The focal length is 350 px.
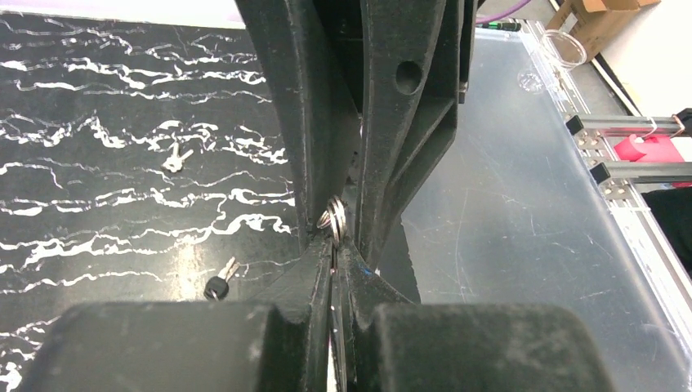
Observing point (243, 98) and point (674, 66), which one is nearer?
point (243, 98)

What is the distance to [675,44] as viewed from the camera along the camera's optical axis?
1.801 metres

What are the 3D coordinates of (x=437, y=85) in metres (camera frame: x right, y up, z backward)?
(0.034, 0.042, -0.134)

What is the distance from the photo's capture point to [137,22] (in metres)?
0.578

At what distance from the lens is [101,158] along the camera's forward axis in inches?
17.84

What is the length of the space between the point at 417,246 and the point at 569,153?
381mm

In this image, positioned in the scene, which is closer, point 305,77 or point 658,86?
point 305,77

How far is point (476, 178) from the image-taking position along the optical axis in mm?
576

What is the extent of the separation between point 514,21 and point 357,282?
92.1 centimetres

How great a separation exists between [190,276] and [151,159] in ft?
0.570

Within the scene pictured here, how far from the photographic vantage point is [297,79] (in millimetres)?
117

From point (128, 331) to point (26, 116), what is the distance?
60.1 centimetres

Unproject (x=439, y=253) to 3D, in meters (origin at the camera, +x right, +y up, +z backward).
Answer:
(0.130, -0.080, -0.495)

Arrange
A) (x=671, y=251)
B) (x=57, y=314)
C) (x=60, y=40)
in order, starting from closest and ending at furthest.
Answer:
(x=57, y=314) → (x=60, y=40) → (x=671, y=251)

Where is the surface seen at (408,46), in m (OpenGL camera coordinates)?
(0.017, 0.042, -0.099)

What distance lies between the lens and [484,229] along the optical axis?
0.531 meters

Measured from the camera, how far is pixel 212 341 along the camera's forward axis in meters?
0.031

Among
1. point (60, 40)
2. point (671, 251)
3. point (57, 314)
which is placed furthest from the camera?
point (671, 251)

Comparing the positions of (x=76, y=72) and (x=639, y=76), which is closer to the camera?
(x=76, y=72)

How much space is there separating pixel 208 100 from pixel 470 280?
463 mm

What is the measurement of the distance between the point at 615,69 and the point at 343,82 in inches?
102.38

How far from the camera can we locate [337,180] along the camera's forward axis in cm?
15.0

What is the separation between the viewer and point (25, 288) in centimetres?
36.7
